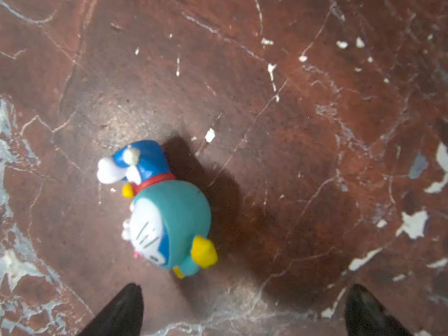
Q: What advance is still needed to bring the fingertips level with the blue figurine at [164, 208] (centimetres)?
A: 0.6 cm.
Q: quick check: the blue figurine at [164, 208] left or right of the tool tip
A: Left.
